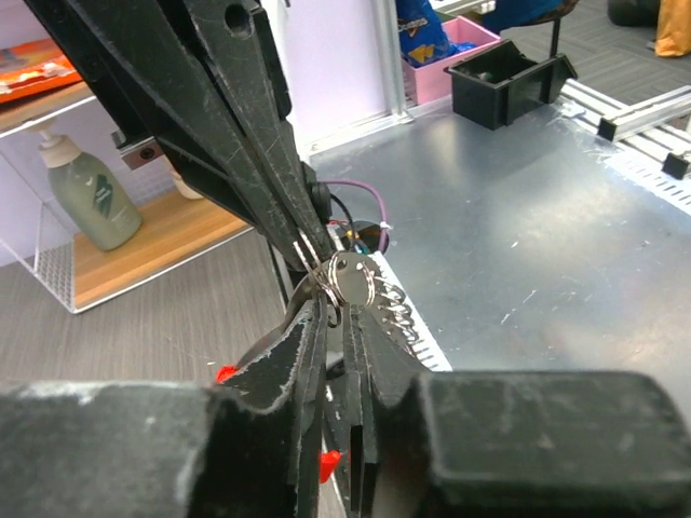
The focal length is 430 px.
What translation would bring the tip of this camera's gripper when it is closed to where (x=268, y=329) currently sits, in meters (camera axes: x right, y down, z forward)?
(-0.087, 0.061, 0.341)

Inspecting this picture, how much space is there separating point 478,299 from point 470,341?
0.181ft

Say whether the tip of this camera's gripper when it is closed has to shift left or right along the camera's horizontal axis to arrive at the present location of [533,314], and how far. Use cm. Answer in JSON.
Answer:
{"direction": "right", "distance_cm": 19.5}

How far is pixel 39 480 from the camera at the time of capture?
29 mm

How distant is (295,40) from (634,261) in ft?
1.84

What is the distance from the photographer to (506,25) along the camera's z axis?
1.26m

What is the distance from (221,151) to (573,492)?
130 millimetres

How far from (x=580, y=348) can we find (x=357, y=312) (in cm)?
34.9

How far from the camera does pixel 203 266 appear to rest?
1.947ft

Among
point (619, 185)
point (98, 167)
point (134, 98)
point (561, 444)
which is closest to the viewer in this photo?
point (561, 444)

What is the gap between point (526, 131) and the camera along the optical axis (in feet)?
2.16

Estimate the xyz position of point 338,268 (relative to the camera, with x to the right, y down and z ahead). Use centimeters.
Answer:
(-0.3, 0.2, 14.9)

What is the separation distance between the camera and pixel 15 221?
26.20 inches

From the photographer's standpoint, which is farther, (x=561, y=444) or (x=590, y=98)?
(x=590, y=98)

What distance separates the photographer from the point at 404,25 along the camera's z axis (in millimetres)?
689

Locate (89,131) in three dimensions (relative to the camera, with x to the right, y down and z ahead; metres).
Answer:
(-0.384, -0.194, 0.625)

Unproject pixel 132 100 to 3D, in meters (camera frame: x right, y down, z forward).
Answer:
(-0.077, -0.057, 0.150)

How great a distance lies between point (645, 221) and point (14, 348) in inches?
31.70

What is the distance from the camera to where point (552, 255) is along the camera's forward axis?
480mm

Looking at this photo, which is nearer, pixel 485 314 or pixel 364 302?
pixel 364 302

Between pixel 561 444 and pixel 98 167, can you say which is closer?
pixel 561 444

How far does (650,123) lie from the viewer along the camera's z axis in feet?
1.95

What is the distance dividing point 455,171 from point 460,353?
31.0cm

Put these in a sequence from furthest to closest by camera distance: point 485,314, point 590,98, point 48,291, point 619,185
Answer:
1. point 590,98
2. point 48,291
3. point 619,185
4. point 485,314

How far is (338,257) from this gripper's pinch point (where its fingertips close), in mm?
20

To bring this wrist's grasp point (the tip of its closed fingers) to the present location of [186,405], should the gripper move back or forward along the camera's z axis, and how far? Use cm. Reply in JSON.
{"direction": "back", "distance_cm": 11.5}

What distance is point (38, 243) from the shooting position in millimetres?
635
